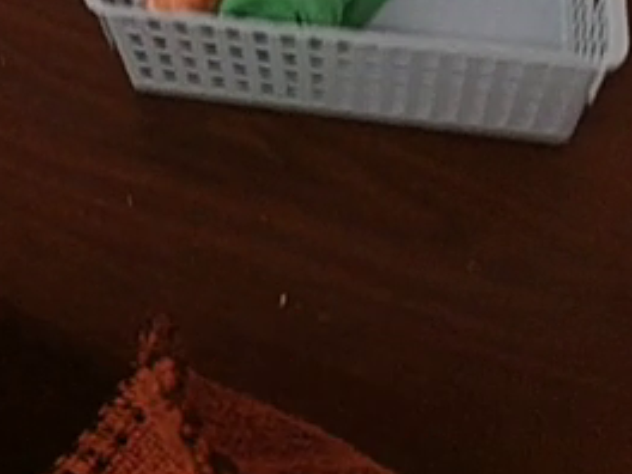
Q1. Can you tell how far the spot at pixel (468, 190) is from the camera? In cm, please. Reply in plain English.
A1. Relative to the camera, the spot at pixel (468, 190) sits at a depth of 45.0 centimeters.

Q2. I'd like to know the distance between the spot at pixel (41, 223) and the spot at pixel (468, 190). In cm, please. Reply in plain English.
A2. As the crow flies, the spot at pixel (41, 223) to the spot at pixel (468, 190) is 24.2 centimeters.

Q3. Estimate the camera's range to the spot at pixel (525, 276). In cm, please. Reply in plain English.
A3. The estimated depth of the spot at pixel (525, 276) from the camera is 42.3 centimeters.

